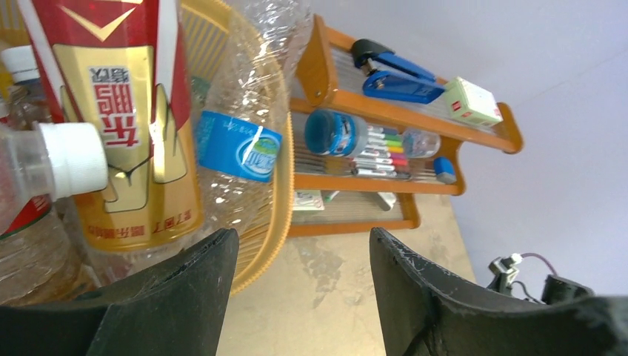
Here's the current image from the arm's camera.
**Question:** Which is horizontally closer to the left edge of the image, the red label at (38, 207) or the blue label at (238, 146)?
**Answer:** the red label

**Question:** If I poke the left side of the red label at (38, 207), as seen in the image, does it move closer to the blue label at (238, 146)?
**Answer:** yes

